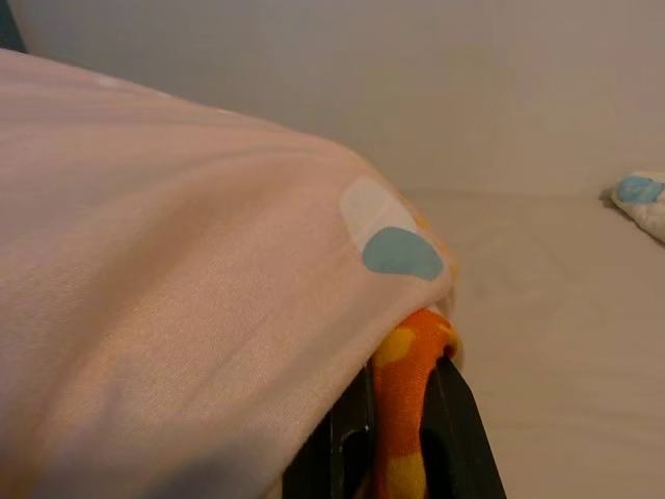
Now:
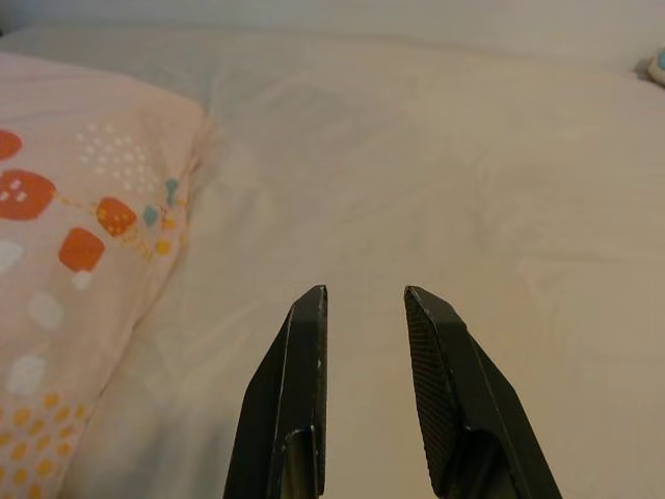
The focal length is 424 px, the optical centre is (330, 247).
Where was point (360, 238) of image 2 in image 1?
hidden
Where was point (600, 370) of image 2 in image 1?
out of view
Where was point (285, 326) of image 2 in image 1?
on the gripper
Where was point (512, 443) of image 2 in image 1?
on the gripper
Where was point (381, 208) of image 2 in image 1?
hidden
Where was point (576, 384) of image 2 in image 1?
out of view
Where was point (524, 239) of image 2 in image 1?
hidden
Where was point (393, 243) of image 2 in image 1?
hidden
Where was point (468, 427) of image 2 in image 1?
on the gripper
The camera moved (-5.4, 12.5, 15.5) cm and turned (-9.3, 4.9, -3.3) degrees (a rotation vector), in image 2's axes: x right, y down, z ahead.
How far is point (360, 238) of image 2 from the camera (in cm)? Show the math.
In image 1: hidden, so can't triangulate
Depth ≈ 35.9 cm
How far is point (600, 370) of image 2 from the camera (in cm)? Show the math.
In image 1: out of view, so can't triangulate
Depth ≈ 27.8 cm
